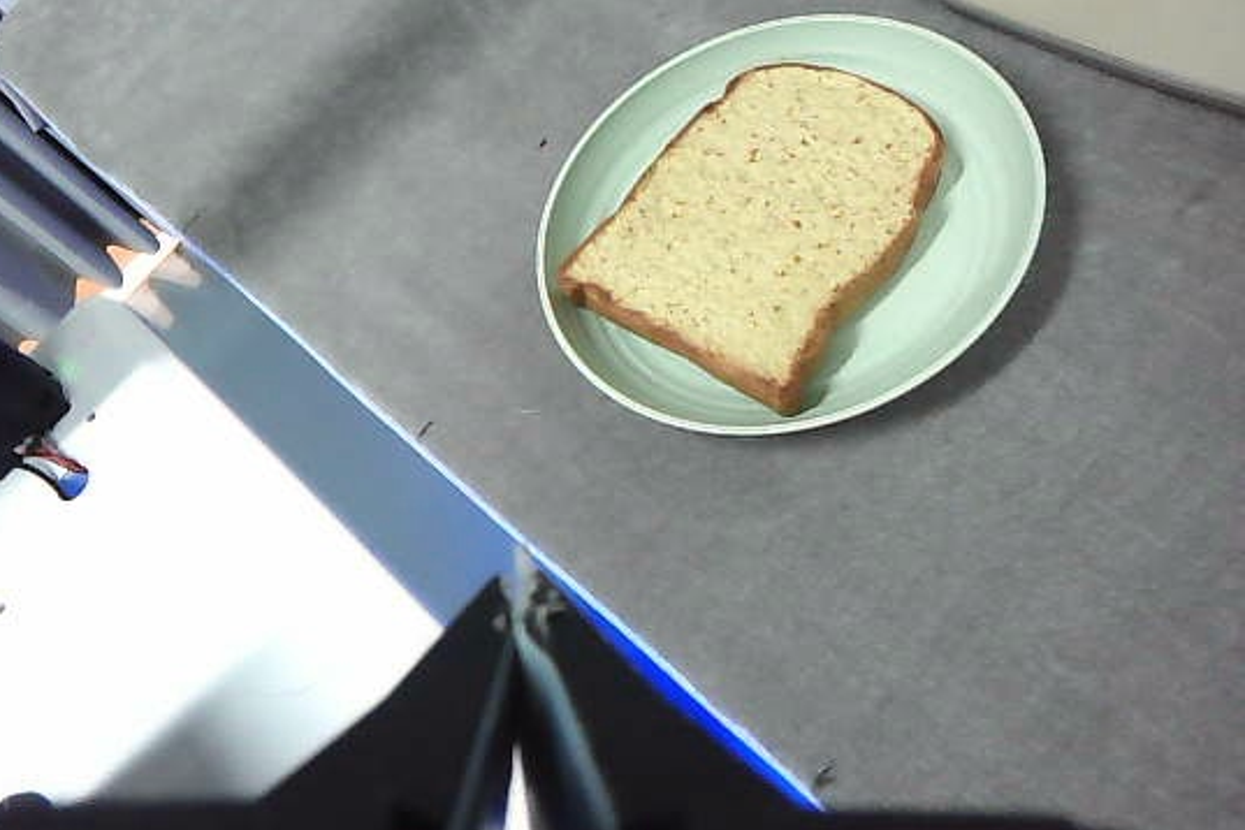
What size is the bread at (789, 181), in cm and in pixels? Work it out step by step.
Real span: about 14.1 cm
Endpoints: (671, 351), (862, 77)
Span in the image = sqrt((862 - 671)^2 + (351 - 77)^2) = 334 px
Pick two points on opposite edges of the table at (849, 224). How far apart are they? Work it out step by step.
Real span: about 29.0 cm
Endpoints: (553, 559), (1014, 38)
Span in the image = sqrt((1014 - 553)^2 + (559 - 38)^2) = 696 px
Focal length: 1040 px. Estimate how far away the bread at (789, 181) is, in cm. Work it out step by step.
Depth = focal length * real span / span in the image = 1040 * 14.1 / 334 = 43.9 cm
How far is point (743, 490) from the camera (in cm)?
40.0
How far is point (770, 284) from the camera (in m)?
0.41
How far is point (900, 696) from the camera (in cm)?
34.7
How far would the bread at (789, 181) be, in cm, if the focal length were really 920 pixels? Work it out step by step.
Depth = focal length * real span / span in the image = 920 * 14.1 / 334 = 38.8 cm
